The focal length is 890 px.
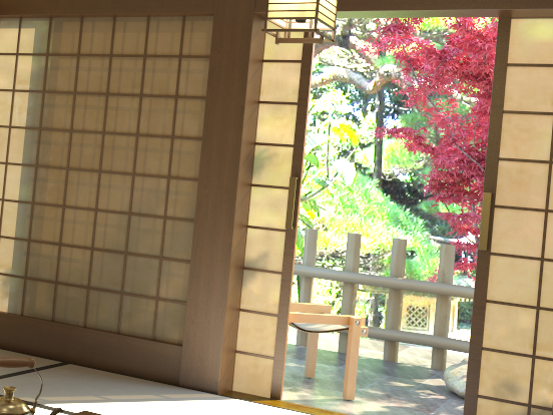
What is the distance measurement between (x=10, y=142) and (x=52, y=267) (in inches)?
36.0

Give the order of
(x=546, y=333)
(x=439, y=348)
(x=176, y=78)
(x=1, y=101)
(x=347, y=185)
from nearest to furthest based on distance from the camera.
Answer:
(x=546, y=333), (x=176, y=78), (x=1, y=101), (x=439, y=348), (x=347, y=185)

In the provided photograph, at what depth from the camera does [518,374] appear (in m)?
4.74

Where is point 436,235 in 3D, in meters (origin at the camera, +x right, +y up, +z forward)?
(1.92, -0.33, 11.02)

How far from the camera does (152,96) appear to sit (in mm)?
5489

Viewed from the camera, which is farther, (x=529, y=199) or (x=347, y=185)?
(x=347, y=185)

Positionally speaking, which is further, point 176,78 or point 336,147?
point 336,147

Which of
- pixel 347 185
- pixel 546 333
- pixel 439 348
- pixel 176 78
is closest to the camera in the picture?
pixel 546 333

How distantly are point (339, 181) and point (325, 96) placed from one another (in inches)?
42.5

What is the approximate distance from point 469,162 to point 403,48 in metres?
1.34

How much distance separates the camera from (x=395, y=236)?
1110cm

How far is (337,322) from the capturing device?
5.90m

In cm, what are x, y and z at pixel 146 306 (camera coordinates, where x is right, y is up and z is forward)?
(-80, -61, 547)

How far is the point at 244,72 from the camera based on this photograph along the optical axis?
16.9ft

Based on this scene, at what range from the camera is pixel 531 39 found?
4.76 meters

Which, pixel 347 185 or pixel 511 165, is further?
pixel 347 185

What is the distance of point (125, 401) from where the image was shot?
4.72 metres

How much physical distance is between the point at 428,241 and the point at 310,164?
1.71 m

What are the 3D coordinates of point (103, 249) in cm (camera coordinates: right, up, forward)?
(-110, -27, 560)

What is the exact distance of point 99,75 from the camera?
18.5ft

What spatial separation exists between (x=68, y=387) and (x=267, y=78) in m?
2.13

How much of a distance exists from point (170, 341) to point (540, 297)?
213 centimetres

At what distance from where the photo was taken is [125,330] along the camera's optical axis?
18.1ft
